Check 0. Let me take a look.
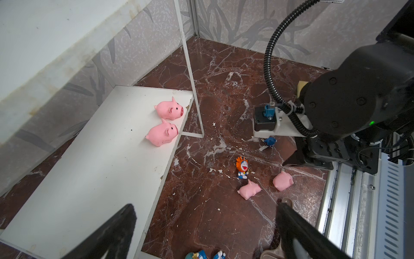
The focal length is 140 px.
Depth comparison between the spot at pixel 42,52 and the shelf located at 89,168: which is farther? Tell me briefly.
The more distant is the shelf located at 89,168.
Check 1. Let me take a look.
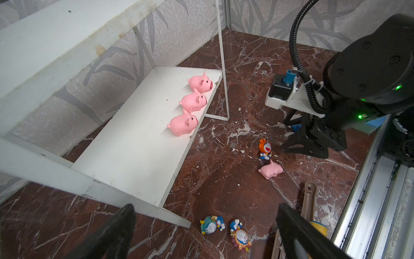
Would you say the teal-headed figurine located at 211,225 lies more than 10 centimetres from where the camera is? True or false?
true
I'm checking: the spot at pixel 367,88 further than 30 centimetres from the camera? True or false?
false
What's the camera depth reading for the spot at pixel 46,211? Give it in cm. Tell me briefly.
40.9 centimetres from the camera.
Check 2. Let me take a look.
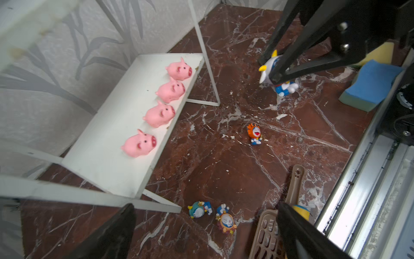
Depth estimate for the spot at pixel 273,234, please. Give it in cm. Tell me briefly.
26.9 centimetres, roughly.
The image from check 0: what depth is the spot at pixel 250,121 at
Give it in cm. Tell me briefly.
It's 45.0 centimetres away.
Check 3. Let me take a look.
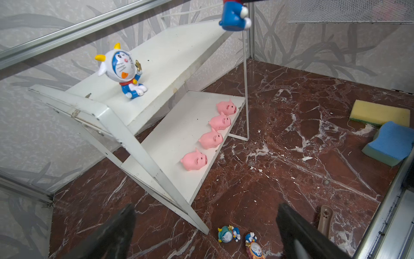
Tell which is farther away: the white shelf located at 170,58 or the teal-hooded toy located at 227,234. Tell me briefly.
The teal-hooded toy, by depth.
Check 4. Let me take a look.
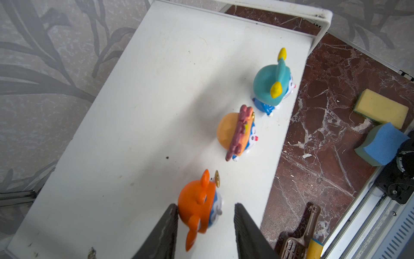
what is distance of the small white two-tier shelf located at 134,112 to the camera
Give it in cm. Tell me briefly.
Looks like 15.1 centimetres.
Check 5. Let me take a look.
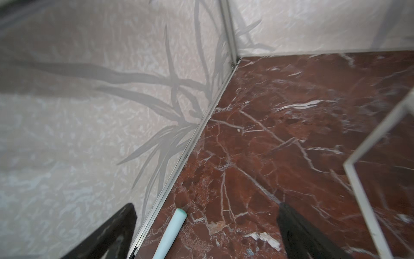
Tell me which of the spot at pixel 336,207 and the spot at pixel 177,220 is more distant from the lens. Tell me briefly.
The more distant is the spot at pixel 177,220.
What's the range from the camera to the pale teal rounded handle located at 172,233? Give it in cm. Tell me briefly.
27.9 centimetres or so.
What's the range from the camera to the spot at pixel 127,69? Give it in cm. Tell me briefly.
I'd estimate 28.0 centimetres.
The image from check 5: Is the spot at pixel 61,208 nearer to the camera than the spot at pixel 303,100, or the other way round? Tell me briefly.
The spot at pixel 61,208, by the look of it.
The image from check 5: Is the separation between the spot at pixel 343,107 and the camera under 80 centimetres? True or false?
true
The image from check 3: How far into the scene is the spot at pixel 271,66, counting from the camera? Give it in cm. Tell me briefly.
Somewhere near 77.6 centimetres.
